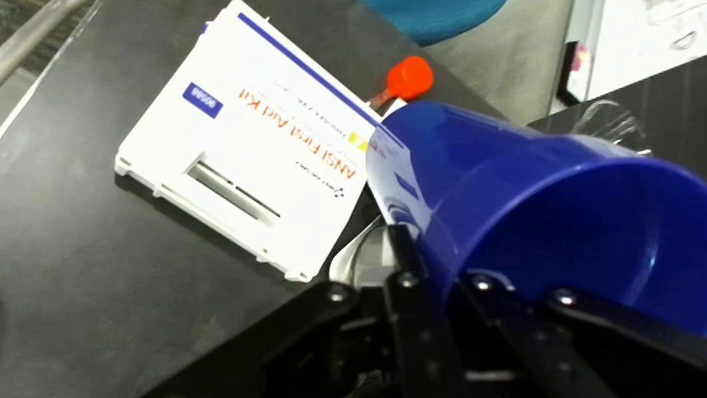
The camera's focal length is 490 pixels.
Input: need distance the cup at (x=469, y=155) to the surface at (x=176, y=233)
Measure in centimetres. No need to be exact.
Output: ~40 centimetres
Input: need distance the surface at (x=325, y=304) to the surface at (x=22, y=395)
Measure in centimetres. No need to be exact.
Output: ~41 centimetres
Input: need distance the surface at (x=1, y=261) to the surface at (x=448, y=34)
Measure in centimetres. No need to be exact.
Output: ~80 centimetres
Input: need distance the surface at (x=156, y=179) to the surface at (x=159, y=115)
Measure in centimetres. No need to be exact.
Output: ~6 centimetres
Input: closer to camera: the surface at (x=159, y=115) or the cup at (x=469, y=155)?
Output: the cup at (x=469, y=155)
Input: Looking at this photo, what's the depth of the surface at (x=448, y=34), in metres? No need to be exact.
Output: ~0.93 metres
